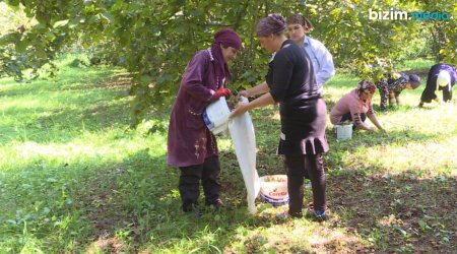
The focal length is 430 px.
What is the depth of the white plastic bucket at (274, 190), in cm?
425.4
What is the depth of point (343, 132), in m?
6.156
